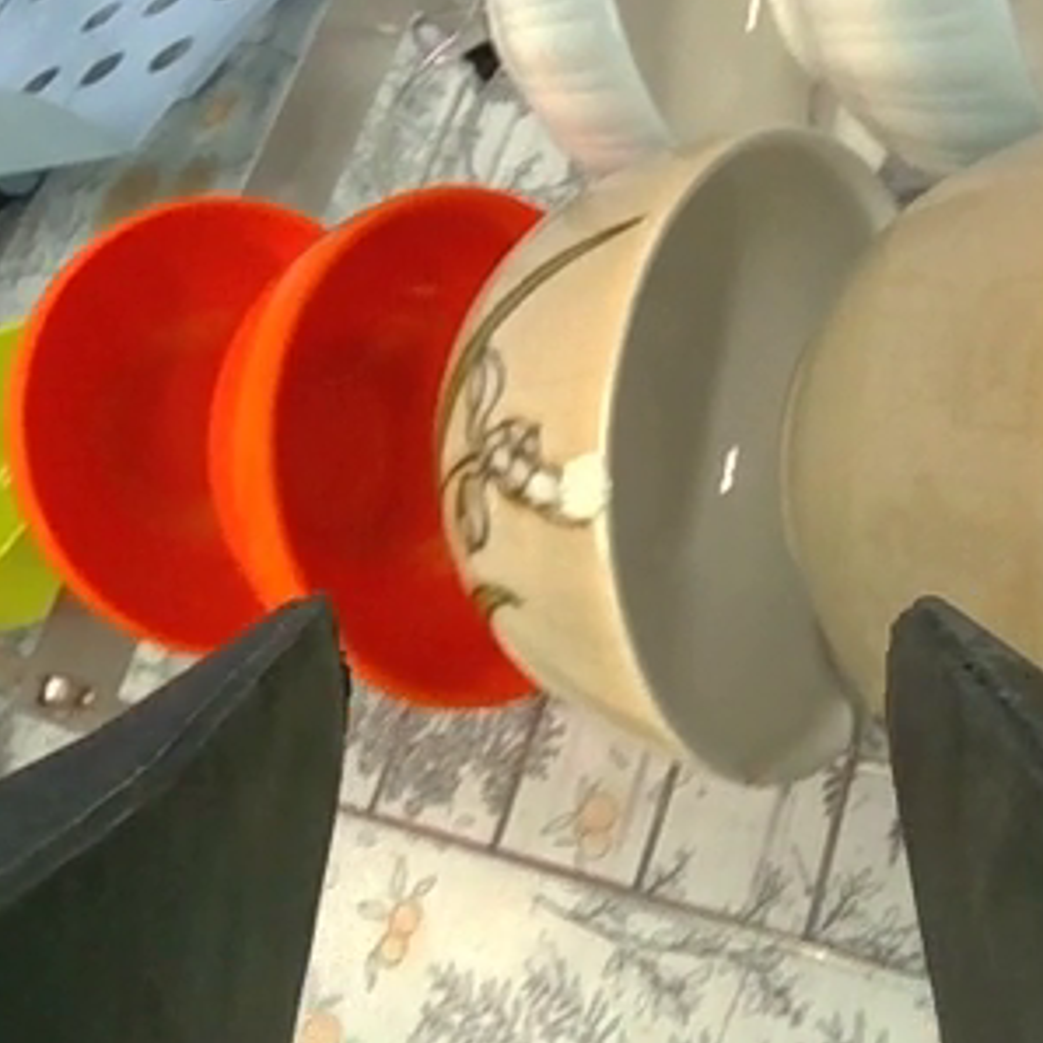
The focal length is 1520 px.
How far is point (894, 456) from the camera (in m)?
0.216
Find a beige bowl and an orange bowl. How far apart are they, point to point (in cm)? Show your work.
Beige bowl: at (652, 306), depth ≈ 23.3 cm
Orange bowl: at (341, 348), depth ≈ 31.3 cm
Gap across the image ≈ 6.3 cm
Depth gap = 31.3 − 23.3 = 8.0 cm
Distance = √(gap across the image² + depth gap²) = √(6.3² + 8.0²) = 10.2 cm
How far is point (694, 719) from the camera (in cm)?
24.3
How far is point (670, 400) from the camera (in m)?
0.238
